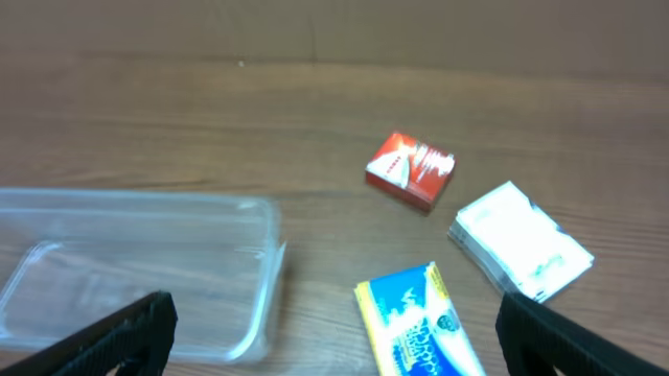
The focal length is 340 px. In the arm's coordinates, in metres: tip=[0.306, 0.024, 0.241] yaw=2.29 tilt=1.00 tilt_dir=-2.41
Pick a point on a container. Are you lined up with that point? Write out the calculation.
Container: at (108, 245)
Spot straight below the gripper: (338, 374)
Offset right in the picture ≈ -0.267 m
Offset up in the picture ≈ 0.129 m
Picture right, in the arm's axes = (cos(yaw), sin(yaw)) = (cos(2.29), sin(2.29)) = (-0.659, 0.752)
Picture up, in the arm's axes = (-sin(yaw), cos(yaw)) = (-0.752, -0.659)
Move = offset right × picture right + offset up × picture up = -0.267 × (-0.659, 0.752) + 0.129 × (-0.752, -0.659) = (0.079, -0.286) m
New position = tip + move = (0.306, 0.024) + (0.079, -0.286) = (0.385, -0.262) m
Distance to move = √(0.079² + (-0.286)²) = 0.297 m
Lined up (within 0.02 m)? 0.297 ≥ 0.02, so no
